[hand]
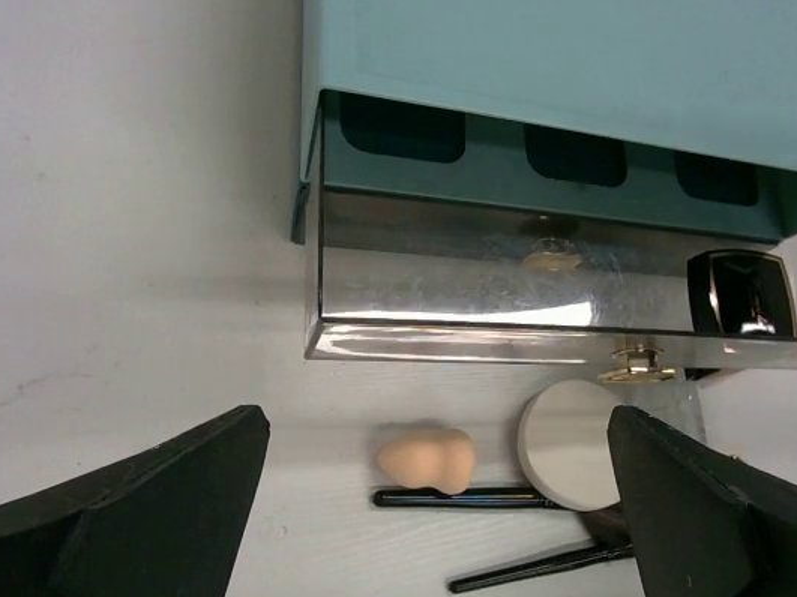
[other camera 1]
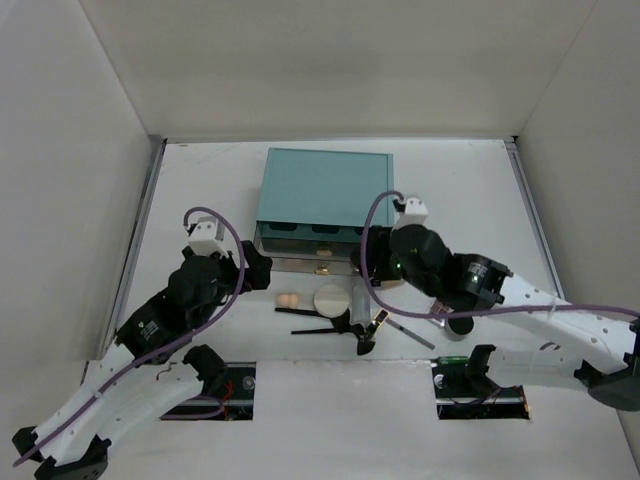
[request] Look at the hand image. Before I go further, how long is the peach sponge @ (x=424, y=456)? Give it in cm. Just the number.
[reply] 6
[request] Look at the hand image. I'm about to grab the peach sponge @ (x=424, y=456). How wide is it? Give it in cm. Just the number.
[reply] 4
